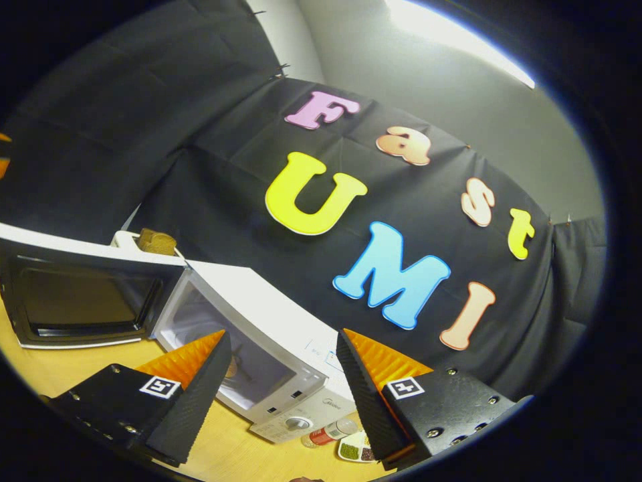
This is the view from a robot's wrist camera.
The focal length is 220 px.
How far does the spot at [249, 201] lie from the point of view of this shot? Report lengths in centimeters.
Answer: 79.3 cm
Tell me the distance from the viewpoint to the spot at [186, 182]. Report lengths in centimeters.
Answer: 80.4 cm
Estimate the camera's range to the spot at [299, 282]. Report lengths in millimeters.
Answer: 731 mm
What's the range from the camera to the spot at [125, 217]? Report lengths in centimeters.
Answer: 66.3 cm
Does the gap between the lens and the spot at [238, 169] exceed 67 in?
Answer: no
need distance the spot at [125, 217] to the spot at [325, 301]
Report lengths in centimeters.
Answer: 96.5 cm
